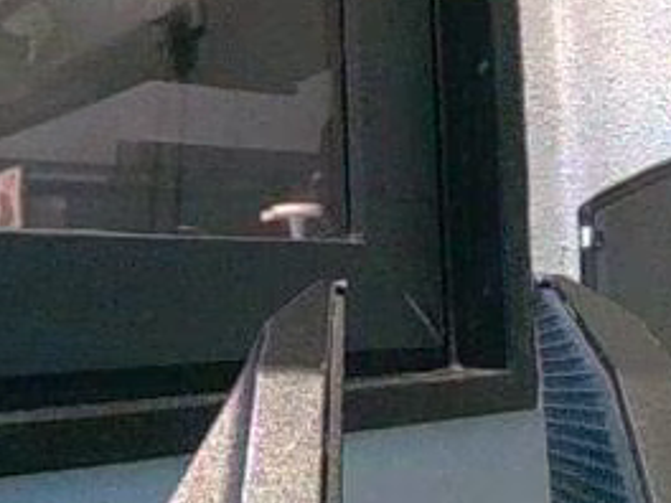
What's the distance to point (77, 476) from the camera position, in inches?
18 in
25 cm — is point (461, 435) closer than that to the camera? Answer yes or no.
no
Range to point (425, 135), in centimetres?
64 cm
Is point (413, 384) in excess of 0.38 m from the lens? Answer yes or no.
yes
